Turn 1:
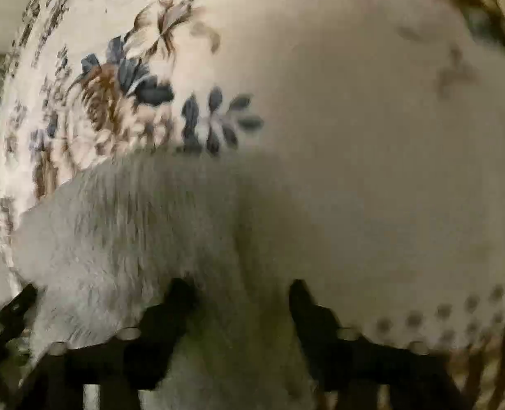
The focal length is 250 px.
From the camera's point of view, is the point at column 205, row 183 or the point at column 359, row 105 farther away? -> Farther: the point at column 205, row 183
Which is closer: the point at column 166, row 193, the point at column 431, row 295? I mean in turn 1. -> The point at column 431, row 295 is closer.
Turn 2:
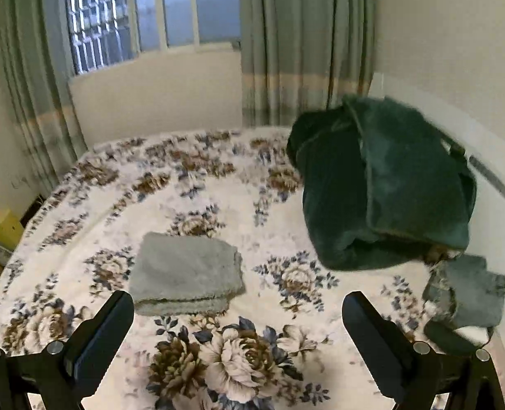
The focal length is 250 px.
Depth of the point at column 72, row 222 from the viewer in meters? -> Approximately 0.89 metres.
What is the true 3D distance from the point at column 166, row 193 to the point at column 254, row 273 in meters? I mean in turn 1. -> It comes to 0.06 metres.
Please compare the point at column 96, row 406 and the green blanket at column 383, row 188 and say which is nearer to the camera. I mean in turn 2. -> The point at column 96, row 406 is nearer the lens.
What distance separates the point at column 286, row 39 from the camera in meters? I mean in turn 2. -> Roughly 1.35 metres from the viewpoint.
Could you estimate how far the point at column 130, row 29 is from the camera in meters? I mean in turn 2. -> Somewhere near 1.40 metres.
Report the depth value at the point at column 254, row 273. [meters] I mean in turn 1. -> It's roughly 0.12 metres from the lens.
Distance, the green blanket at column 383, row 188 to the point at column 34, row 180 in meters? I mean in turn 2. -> Roughly 2.64 metres.
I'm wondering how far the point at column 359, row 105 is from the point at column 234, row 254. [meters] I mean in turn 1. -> About 0.09 metres apart.
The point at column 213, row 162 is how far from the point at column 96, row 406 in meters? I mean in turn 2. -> Around 1.10 metres, point to point.
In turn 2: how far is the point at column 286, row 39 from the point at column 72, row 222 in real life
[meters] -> About 1.58 metres apart.
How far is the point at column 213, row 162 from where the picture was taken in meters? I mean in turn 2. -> 1.21 metres from the camera.
